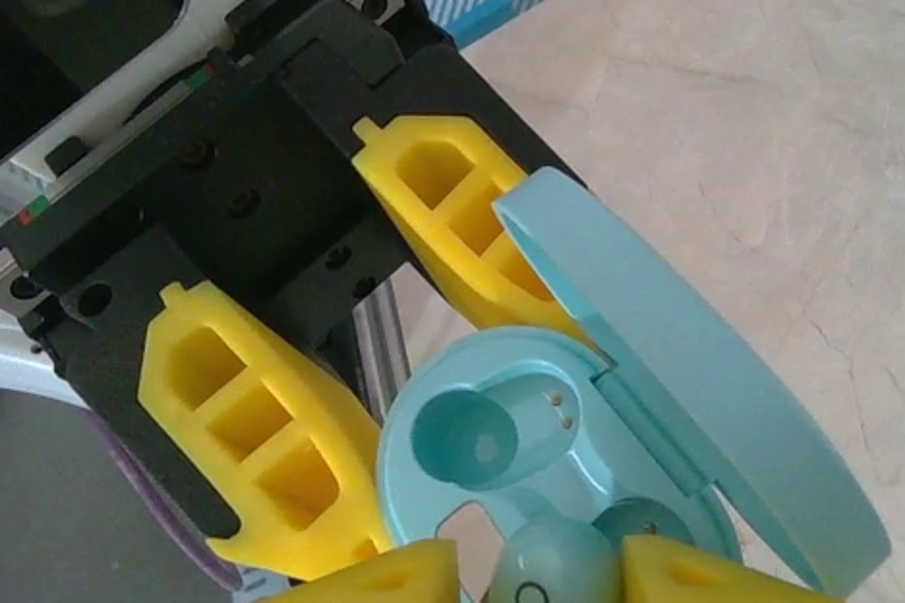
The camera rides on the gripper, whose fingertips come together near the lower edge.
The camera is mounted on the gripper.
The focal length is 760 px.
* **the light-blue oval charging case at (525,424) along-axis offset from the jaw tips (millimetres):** 24
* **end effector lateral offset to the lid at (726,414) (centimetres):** right 1.7
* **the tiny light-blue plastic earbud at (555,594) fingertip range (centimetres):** 1.1
